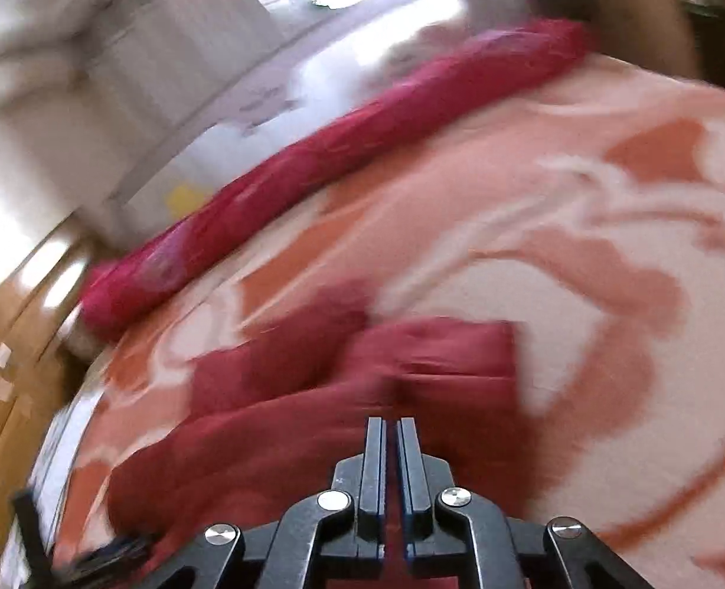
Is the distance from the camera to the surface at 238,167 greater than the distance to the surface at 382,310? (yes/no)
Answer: Yes.
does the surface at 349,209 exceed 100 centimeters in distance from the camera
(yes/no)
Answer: No.
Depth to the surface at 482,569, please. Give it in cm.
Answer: Approximately 5.0 centimeters.
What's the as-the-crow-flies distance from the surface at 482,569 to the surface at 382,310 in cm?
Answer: Approximately 33.1 centimeters.
